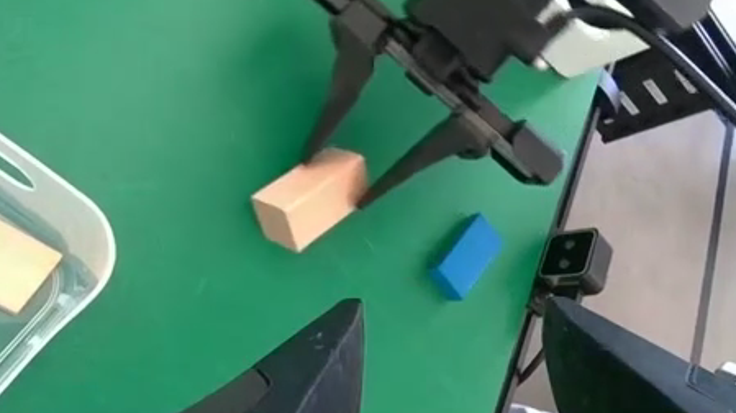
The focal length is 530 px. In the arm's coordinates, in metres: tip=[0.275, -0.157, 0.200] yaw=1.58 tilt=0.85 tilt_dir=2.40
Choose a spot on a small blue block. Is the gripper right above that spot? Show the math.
Small blue block: at (474, 249)
Where the gripper would land: (179, 348)
Gap right in the picture ≈ 0.182 m
Gap up in the picture ≈ 0.068 m
Picture right, in the arm's axes = (cos(yaw), sin(yaw)) = (cos(1.58), sin(1.58)) = (-0.009, 1.000)
Picture up, in the arm's axes = (-sin(yaw), cos(yaw)) = (-1.000, -0.009)
Move = gap right · picture right + gap up · picture up = 0.182 · (-0.009, 1.000) + 0.068 · (-1.000, -0.009) = (-0.070, 0.181) m
New position = tip + move = (0.275, -0.157) + (-0.070, 0.181) = (0.205, 0.024) m
Length of the move = √((-0.070)² + 0.181²) = 0.194 m
Lined up (within 0.02 m)? 0.194 ≥ 0.02, so no
